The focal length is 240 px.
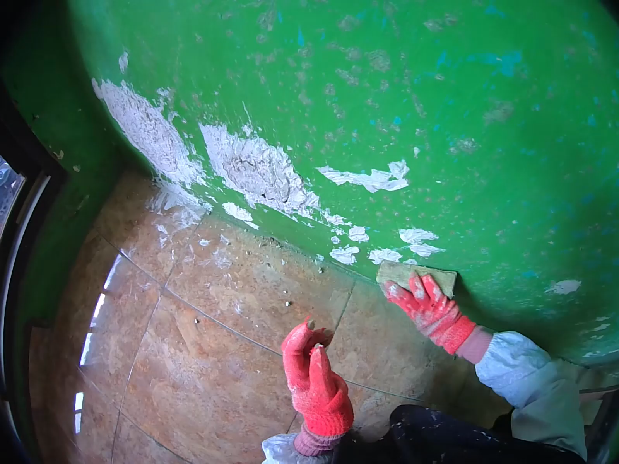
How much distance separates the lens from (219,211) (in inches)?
22.17

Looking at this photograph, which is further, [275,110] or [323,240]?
[323,240]

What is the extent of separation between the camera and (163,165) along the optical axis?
47.7 cm

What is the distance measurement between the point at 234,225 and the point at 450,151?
492mm

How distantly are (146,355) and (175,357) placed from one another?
87 millimetres

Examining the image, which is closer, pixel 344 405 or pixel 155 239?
pixel 344 405

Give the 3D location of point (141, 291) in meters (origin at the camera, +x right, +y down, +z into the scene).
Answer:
(-0.417, 0.142, 0.467)

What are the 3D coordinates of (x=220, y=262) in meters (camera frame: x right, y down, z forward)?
(-0.207, 0.068, 0.518)

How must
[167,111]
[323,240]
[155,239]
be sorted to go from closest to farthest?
[167,111] → [323,240] → [155,239]

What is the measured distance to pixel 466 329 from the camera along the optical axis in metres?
0.293

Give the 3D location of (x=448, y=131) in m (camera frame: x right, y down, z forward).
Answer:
(0.114, -0.085, 0.160)

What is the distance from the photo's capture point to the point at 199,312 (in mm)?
468

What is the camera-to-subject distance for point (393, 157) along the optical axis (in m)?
0.216

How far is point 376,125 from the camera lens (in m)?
0.193

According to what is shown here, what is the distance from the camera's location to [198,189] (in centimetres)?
50.2

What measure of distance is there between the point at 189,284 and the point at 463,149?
55.8 centimetres

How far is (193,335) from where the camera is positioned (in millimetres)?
446

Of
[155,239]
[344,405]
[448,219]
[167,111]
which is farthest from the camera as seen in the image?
[155,239]

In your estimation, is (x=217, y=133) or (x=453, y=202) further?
(x=217, y=133)

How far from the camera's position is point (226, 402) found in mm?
396

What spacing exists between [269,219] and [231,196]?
91 millimetres

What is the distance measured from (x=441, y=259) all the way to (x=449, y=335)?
12.7 centimetres

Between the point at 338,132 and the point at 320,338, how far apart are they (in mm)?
227
